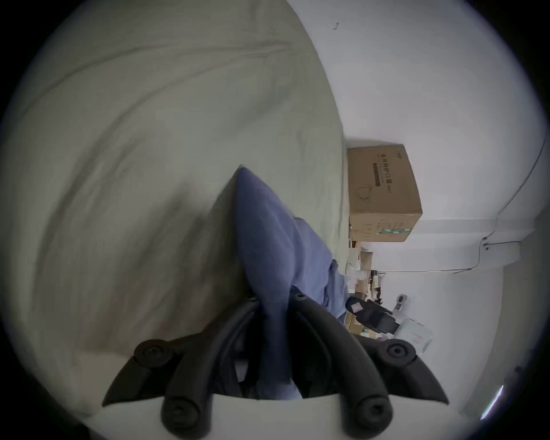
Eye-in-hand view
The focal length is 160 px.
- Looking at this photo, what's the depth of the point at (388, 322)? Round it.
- It's roughly 23 cm from the lens.
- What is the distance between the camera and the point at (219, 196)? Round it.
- Somewhere near 10 cm.
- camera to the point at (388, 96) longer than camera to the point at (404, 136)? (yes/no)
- no
